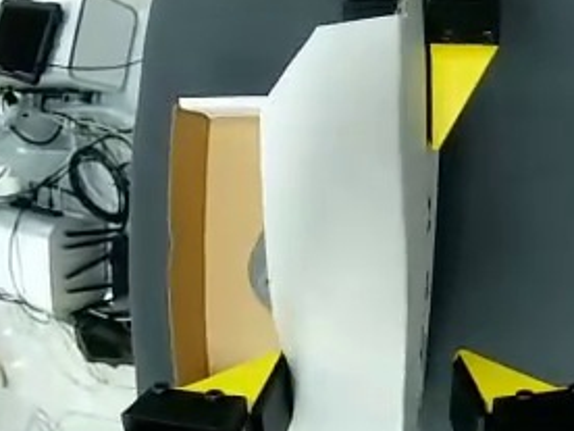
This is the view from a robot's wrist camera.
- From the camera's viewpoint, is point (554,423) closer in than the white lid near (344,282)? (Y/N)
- Y
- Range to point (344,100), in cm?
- About 10.7 centimeters
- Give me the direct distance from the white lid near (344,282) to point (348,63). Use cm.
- About 5.6 centimeters
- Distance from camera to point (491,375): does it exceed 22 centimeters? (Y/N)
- N
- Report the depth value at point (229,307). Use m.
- About 0.282 meters
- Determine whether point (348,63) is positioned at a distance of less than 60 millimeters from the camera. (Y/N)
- N
